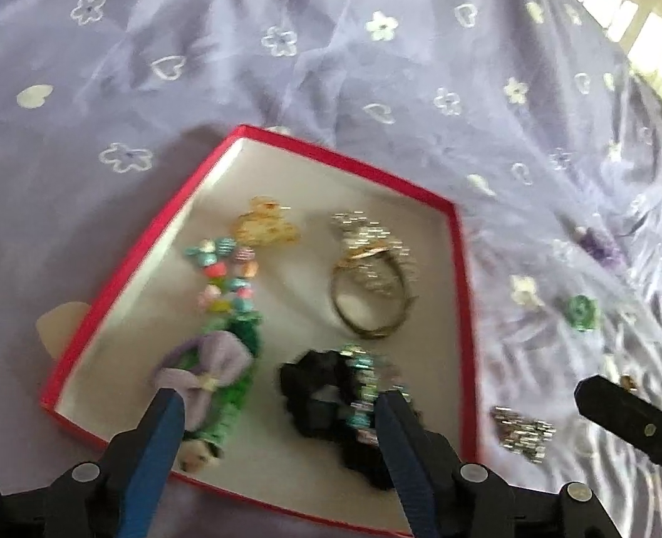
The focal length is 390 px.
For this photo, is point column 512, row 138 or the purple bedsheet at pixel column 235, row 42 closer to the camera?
the purple bedsheet at pixel column 235, row 42
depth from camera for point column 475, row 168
18 inches
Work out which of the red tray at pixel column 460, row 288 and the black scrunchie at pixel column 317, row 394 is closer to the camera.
the black scrunchie
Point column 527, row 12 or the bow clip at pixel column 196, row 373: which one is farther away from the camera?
point column 527, row 12
